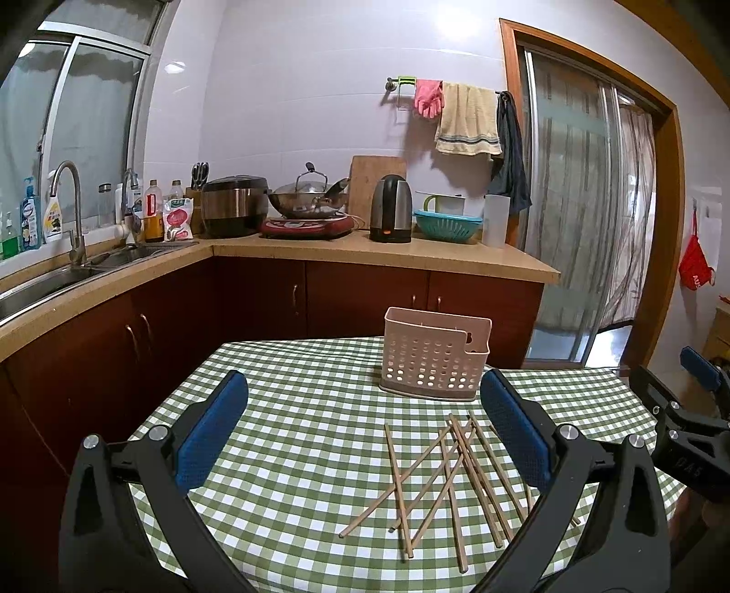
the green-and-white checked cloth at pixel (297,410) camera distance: 43 centimeters.
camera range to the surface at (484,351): 47 centimeters.
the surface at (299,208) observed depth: 97 centimeters.
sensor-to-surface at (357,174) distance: 122 centimeters.
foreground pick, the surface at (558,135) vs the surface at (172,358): The surface at (172,358).
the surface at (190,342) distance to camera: 78 centimeters.
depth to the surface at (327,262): 82 centimeters.
